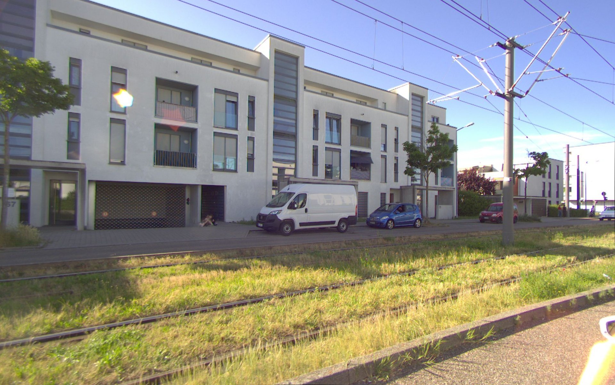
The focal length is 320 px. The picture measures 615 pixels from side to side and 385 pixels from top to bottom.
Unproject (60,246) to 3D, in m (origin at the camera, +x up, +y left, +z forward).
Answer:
(-1.50, 7.50, 9.46)

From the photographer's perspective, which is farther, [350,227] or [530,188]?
[530,188]

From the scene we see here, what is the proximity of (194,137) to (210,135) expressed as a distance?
1.01 meters

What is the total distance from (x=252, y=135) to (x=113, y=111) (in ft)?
27.5

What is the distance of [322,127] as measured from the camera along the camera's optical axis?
2591 centimetres

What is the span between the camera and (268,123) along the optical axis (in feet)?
75.8

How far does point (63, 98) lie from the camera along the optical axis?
10851 mm

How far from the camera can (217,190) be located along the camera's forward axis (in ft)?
73.8

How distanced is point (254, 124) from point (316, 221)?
9867 millimetres

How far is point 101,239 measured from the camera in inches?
436

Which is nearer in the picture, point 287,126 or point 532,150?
point 287,126

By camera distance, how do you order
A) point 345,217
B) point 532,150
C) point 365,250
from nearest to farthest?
1. point 365,250
2. point 345,217
3. point 532,150

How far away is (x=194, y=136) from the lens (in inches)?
798

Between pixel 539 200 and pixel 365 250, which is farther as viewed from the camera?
pixel 539 200

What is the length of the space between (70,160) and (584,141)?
103593mm

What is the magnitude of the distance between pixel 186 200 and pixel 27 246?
12.5m

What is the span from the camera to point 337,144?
26907 millimetres

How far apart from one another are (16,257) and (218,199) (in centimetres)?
1471

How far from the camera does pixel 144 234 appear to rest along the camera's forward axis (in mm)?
12652

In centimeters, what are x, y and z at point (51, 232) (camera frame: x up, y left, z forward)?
(-136, 966, 1177)

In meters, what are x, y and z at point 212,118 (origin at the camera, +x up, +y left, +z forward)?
(4.91, 6.49, 21.06)

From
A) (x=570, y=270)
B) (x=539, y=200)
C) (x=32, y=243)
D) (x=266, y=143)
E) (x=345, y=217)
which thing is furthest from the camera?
(x=539, y=200)

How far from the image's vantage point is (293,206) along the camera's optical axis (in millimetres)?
15201
